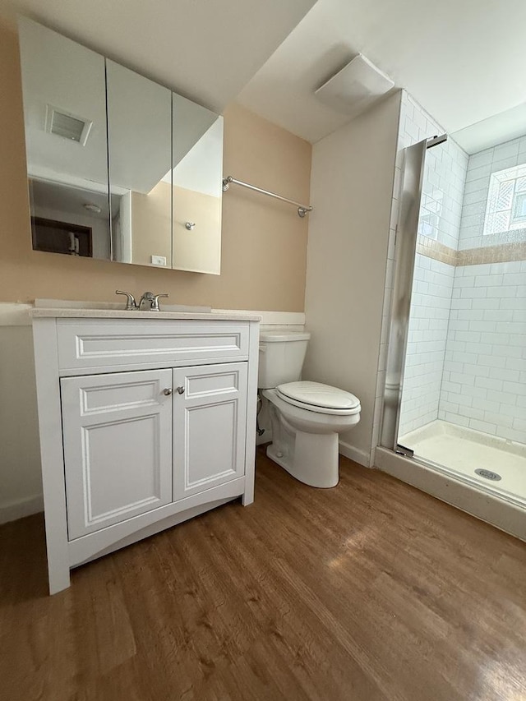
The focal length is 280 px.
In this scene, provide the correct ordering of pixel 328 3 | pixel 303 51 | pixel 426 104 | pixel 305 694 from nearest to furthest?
pixel 305 694
pixel 328 3
pixel 303 51
pixel 426 104

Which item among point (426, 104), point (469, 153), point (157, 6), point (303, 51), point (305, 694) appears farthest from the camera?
point (469, 153)

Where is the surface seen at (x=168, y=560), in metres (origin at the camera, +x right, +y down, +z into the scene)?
(-0.34, 0.75, 1.02)

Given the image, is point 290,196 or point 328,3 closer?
point 328,3

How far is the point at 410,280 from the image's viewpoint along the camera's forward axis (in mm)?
1604

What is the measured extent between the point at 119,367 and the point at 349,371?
1347 mm

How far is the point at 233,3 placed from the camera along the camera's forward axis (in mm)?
869

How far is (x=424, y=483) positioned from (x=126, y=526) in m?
1.41

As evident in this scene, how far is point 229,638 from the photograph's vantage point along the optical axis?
0.78 metres

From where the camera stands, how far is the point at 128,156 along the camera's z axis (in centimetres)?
124

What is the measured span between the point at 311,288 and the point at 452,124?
1.29 m

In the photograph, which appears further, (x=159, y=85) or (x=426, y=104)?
(x=426, y=104)

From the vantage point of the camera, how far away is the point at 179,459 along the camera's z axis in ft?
3.53

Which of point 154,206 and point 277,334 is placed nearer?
point 154,206

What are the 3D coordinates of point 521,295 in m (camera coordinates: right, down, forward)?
(1.72, -0.37, 1.89)

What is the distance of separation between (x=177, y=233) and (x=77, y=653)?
59.8 inches

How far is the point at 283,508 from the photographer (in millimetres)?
1327

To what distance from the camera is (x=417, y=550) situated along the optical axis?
1109mm

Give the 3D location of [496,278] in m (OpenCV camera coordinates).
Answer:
(1.65, -0.51, 2.00)

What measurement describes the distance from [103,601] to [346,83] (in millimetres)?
2343

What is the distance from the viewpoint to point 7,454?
1163 mm

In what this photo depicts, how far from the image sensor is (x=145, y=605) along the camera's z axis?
860 mm

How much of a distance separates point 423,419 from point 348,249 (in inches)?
55.7
